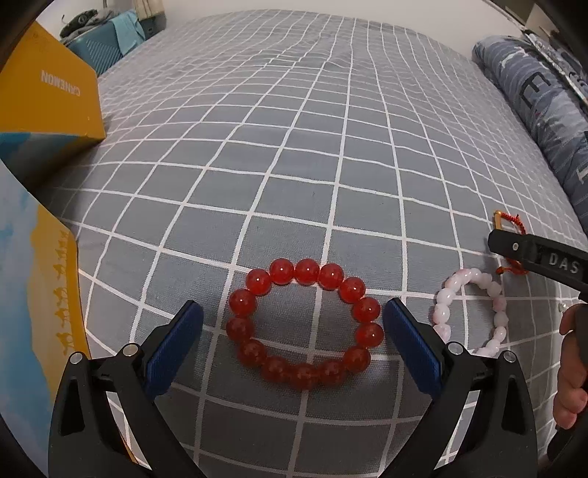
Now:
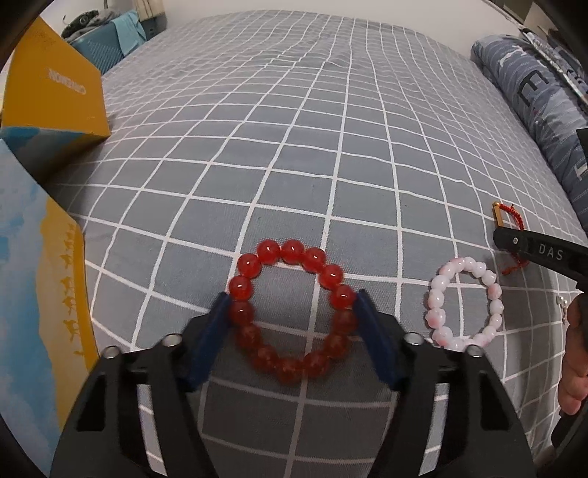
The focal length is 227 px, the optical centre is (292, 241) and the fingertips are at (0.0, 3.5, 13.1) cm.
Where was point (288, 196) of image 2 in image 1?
[287, 204]
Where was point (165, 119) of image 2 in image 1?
[161, 121]
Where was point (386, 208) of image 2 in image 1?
[389, 216]
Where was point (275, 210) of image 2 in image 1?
[274, 219]
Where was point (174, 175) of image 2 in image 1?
[168, 180]
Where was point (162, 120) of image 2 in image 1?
[158, 122]
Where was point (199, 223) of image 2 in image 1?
[193, 232]
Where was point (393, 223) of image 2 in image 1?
[397, 232]
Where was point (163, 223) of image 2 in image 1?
[157, 231]
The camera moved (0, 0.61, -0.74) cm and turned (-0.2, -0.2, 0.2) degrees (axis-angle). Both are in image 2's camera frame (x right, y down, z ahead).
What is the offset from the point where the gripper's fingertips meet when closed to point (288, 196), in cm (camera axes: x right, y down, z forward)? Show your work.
In image 1: (287, 204)
Lens distortion: small
Without the rotation = (287, 204) rotated by (0.2, 0.2, -0.2) degrees = (288, 203)
Parallax in y = 203 - 196 = 7 px, too small to triangulate
Depth by eye ≈ 15.3 cm
Right of the camera = (x - centre x) · depth / focal length = (288 - 292) · 15.3 / 227 = -0.3 cm
Down from the camera = (y - centre y) · depth / focal length = (196 - 241) · 15.3 / 227 = -3.0 cm
Offset = (right, down, depth) - fingertips = (-0.3, -3.0, 15.3) - (0.0, 3.5, 13.1) = (-0.3, -6.5, 2.2) cm
Between the fingers? no
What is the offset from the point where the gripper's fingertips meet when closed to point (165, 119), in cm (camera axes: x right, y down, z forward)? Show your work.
In image 1: (161, 121)
Lens distortion: too large to triangulate
Depth by eye ≈ 21.4 cm
Right of the camera ≈ -15.4 cm
Down from the camera ≈ -14.8 cm
Offset = (right, down, depth) - fingertips = (-15.4, -14.8, 21.4) - (0.0, 3.5, 13.1) = (-15.4, -18.3, 8.3) cm
Between the fingers? no
